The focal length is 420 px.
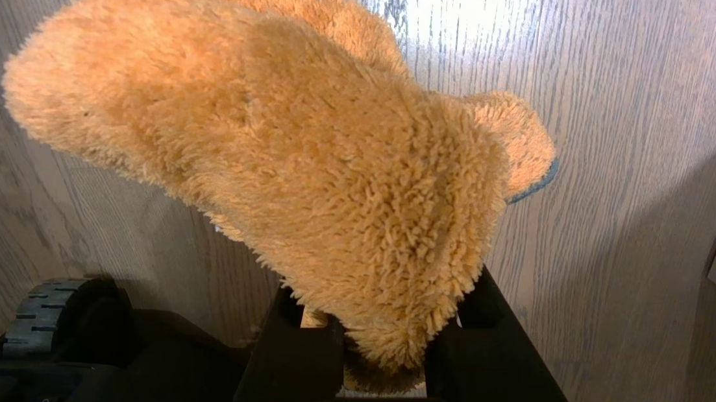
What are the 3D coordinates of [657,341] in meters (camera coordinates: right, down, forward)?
(0.404, 0.190, 0.566)

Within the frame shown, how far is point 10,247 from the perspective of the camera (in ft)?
1.670

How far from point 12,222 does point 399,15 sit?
20.30 inches

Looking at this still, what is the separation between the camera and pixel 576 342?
0.558 m

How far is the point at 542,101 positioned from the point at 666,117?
0.441 feet

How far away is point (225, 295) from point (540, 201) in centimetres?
39.9

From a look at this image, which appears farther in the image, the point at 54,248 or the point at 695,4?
the point at 54,248

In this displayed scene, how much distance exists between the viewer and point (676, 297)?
539 mm

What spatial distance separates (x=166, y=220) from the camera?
49.1 cm

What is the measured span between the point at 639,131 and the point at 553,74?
11.8 centimetres

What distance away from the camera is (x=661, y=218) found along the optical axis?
49.2 centimetres

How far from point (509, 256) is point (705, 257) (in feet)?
0.806

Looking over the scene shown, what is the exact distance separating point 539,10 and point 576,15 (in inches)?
1.40

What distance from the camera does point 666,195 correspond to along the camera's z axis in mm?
479

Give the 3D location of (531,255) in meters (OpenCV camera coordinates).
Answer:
(0.206, 0.065, 0.502)

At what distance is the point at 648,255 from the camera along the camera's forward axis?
0.511m

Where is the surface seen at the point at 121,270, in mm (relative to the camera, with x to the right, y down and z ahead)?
(-304, 89, 521)

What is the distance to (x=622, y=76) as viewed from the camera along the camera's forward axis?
422 mm

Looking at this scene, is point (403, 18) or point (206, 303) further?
point (206, 303)

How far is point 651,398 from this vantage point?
0.602 m
